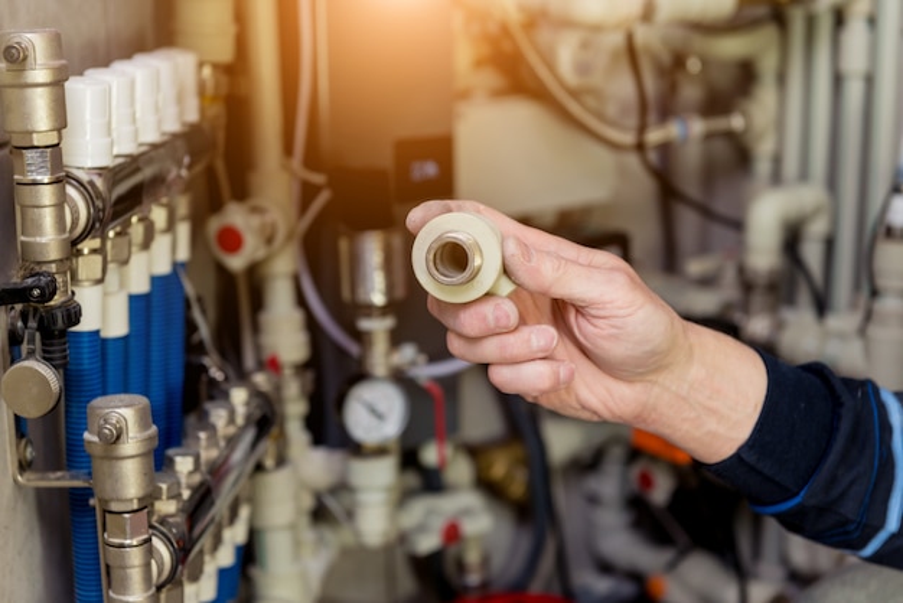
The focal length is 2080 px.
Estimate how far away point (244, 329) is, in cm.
208.1
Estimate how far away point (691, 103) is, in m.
2.504
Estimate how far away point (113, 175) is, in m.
1.513
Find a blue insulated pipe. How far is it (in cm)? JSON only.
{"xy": [159, 359], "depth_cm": 167.0}
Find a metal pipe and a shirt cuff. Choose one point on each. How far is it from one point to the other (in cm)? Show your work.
Metal pipe: at (219, 485), depth: about 166.4 cm
Shirt cuff: at (785, 433), depth: about 170.0 cm
Gap in the image plane: about 46.0 cm
Depth gap = 170.0 - 166.4 = 3.6 cm
Distance = sqrt(gap in the image plane^2 + depth gap^2) = sqrt(46.0^2 + 3.6^2) = 46.1 cm
